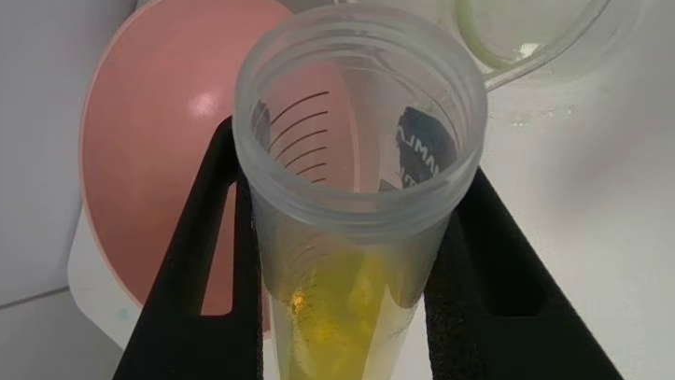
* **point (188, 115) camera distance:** 30.3 cm
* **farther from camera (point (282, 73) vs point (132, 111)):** point (132, 111)
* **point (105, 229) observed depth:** 28.2 cm
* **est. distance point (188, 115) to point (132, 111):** 2.8 cm
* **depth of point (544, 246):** 26.7 cm
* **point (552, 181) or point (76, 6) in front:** point (552, 181)
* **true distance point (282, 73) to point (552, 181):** 18.4 cm
